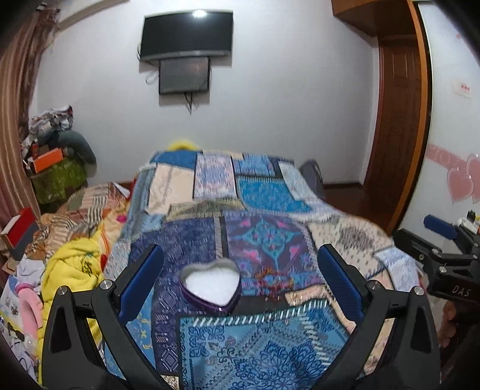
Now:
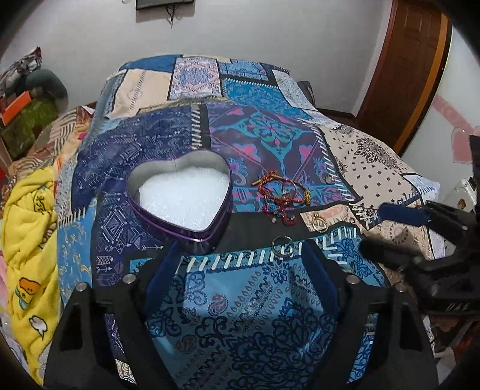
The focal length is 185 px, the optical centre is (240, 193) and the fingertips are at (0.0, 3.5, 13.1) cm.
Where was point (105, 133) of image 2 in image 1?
[151, 232]
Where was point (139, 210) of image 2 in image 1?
[186, 291]
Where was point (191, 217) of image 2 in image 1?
[217, 297]
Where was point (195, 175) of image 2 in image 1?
[218, 272]
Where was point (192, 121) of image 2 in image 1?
[215, 231]
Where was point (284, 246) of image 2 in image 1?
[271, 313]
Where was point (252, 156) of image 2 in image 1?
[255, 258]
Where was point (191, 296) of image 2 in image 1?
[216, 336]
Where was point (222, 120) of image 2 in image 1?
[236, 231]
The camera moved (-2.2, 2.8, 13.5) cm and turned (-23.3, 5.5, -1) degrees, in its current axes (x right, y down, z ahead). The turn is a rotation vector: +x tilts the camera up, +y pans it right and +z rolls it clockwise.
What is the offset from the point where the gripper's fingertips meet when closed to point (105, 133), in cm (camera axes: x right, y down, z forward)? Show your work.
In image 1: (151, 232)
Lens distortion: too large to triangulate
Depth ~ 22.4 cm
Right of the camera ~ -21.5 cm
Down from the camera ~ -9.5 cm
Offset = (right, down, depth) - fingertips = (-21.5, -9.5, 22.4) - (0.0, 3.5, 13.1) = (-21.5, -13.0, 9.3) cm
Would closing now pinch that exact spot? no
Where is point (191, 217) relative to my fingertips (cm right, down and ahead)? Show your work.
In image 1: (217, 297)
Lens distortion: too large to triangulate
Depth ~ 13.6 cm
Right of the camera = (x - centre x) * depth / focal length = (191 - 240) * 13.6 / 185 = -3.6 cm
Down from the camera = (y - centre y) * depth / focal length = (217 - 193) * 13.6 / 185 = 1.8 cm
Offset = (right, down, depth) - fingertips = (-3.6, 1.8, 13.6) - (0.0, 3.5, 13.1) = (-3.6, -1.7, 0.5) cm
Would closing now pinch that exact spot? maybe
